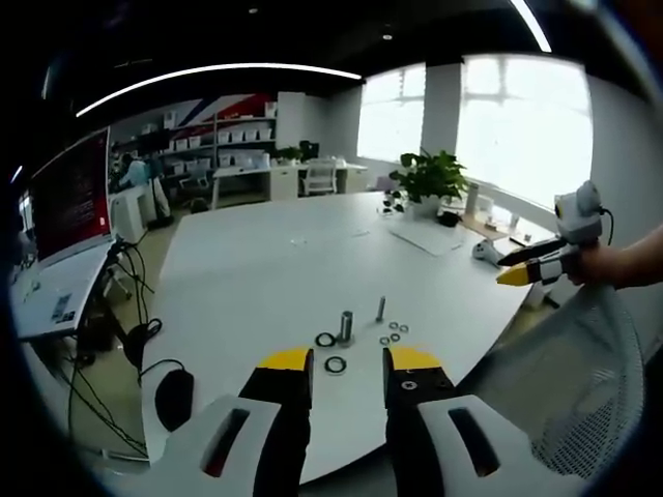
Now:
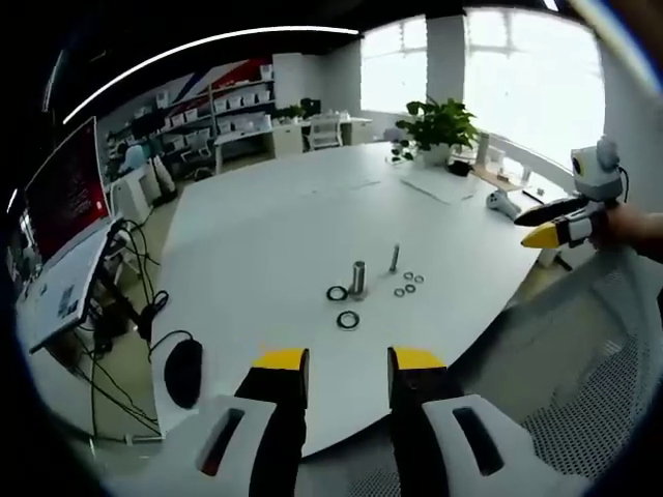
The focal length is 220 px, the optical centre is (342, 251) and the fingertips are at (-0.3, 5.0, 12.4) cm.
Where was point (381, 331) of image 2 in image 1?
[367, 375]
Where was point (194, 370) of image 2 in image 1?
[185, 399]
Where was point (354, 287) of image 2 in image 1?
[342, 335]
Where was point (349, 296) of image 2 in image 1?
[337, 343]
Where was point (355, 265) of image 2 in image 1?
[343, 315]
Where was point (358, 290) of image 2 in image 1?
[346, 338]
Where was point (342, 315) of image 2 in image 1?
[330, 360]
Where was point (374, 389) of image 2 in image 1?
[364, 423]
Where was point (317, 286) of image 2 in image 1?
[306, 331]
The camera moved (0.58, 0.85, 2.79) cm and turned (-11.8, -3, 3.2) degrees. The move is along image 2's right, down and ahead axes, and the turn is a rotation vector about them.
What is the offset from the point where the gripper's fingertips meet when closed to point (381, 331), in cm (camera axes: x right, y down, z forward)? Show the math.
In image 1: (367, 375)
Lens distortion: too large to triangulate
Depth ≈ 31.4 cm
Right of the camera ≈ 6.0 cm
Down from the camera ≈ 12.2 cm
From the fingertips = (right, down, depth) − fingertips = (6.0, 12.2, 31.4) − (-0.3, 5.0, 12.4) = (6.3, 7.2, 19.0) cm
Is that point where the fingertips would close? no
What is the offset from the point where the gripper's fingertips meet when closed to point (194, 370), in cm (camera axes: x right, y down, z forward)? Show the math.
In image 1: (185, 399)
Lens distortion: too large to triangulate
Depth ≈ 23.1 cm
Right of the camera ≈ -21.7 cm
Down from the camera ≈ 17.4 cm
From the fingertips = (right, down, depth) − fingertips = (-21.7, 17.4, 23.1) − (-0.3, 5.0, 12.4) = (-21.4, 12.4, 10.7) cm
Is that point where the fingertips would close? no
